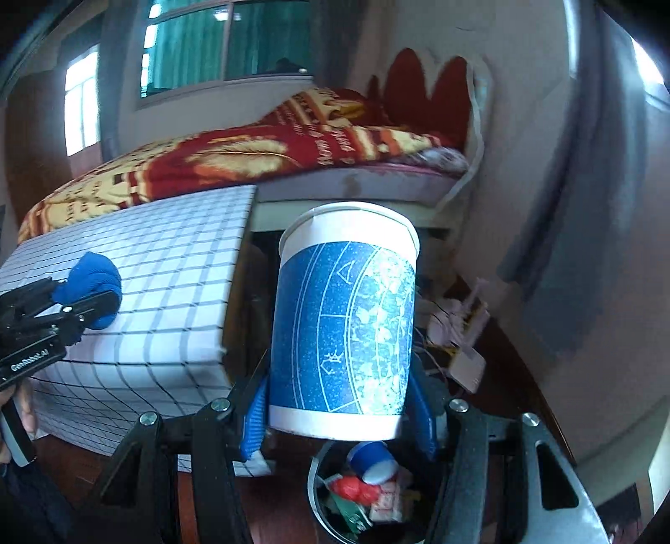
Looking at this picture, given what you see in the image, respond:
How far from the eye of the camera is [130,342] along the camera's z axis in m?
0.21

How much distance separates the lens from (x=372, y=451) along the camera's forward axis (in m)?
0.40

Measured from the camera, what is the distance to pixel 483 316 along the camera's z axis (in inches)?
26.91

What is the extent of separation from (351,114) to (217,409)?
4.976 feet

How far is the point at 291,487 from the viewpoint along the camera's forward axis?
0.44 m

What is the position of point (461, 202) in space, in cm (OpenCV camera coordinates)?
(46.5, -32.2, 84.4)

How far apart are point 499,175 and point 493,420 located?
89.8 centimetres

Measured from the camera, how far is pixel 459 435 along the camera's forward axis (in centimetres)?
5.9

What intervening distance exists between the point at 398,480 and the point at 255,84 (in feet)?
7.92

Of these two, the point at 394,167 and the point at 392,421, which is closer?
the point at 392,421

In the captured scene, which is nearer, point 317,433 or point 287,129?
point 317,433

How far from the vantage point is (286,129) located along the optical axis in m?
0.92

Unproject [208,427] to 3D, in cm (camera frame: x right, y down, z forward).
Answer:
(-3.9, 4.2, 6.2)

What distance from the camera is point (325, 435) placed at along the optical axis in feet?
0.23

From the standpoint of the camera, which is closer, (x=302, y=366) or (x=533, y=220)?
(x=302, y=366)

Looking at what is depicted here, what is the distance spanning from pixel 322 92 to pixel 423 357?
5.282ft

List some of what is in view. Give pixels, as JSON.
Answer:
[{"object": "round trash bin", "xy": [318, 498]}]

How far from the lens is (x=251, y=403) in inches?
3.05
